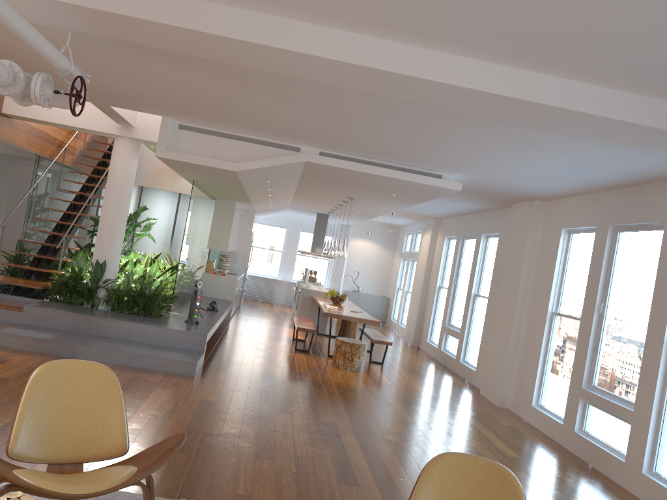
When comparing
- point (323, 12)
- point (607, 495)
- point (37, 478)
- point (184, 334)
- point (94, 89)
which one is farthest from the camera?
point (184, 334)

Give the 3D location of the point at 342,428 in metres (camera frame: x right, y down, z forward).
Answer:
(0.09, 1.63, 5.25)

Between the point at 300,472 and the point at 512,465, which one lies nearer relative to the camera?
the point at 300,472

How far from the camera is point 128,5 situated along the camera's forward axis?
10.4 feet

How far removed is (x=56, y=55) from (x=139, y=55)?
78cm

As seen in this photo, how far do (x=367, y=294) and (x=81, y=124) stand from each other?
9.67m

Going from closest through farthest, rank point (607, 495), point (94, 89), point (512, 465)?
point (607, 495)
point (512, 465)
point (94, 89)

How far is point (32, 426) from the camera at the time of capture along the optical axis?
2800 mm

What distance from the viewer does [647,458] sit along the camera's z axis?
4780mm

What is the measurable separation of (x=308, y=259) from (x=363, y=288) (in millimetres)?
1816

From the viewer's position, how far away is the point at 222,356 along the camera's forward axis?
7.54 m

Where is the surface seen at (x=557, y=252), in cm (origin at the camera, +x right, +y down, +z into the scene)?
(266, 3, 686)

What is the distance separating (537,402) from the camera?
682 cm

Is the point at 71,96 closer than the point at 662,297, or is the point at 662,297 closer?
the point at 71,96

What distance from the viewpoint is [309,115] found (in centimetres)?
505

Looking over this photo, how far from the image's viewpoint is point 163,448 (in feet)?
9.19

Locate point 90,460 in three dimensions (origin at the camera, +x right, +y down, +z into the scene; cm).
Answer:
(-122, 106, 290)

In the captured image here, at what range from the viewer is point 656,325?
4.91 meters

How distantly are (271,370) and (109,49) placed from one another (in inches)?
171

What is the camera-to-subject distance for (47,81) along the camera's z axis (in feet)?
12.1

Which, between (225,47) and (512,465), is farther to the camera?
(512,465)

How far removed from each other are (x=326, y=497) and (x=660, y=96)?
3.20 meters

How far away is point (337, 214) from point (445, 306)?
3.65 m
